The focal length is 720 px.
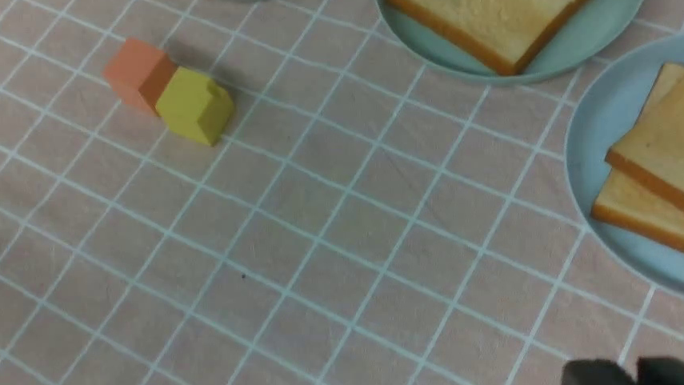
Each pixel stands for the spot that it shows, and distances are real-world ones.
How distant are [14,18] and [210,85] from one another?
217mm

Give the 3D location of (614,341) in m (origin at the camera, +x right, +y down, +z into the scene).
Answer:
(0.155, 0.085, 0.411)

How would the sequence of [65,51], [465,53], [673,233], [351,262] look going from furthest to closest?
[65,51] > [465,53] > [351,262] > [673,233]

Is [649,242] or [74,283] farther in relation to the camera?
[74,283]

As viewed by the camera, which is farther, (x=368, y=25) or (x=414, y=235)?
(x=368, y=25)

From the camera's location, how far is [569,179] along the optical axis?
1.451 ft

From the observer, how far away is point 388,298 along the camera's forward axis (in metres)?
0.442

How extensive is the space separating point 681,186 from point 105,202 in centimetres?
36.6

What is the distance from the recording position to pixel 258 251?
1.540 feet

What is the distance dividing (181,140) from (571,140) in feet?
0.870

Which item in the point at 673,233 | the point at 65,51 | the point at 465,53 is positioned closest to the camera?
the point at 673,233

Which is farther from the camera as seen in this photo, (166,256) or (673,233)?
(166,256)

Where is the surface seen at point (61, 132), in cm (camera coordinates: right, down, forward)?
(-20.7, -4.4, 53.9)

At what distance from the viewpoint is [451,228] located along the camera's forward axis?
0.458 metres

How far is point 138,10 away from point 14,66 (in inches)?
4.19

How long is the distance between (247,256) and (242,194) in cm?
4.7

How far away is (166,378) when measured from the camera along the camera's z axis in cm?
43.9

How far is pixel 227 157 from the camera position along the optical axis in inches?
19.98

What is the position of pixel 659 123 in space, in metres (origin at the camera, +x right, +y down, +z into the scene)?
(0.185, -0.040, 0.431)

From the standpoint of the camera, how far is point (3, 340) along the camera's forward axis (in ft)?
1.532

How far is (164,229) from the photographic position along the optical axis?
48.8 cm

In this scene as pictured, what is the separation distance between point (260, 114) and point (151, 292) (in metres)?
0.147

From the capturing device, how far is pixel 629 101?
47.8cm
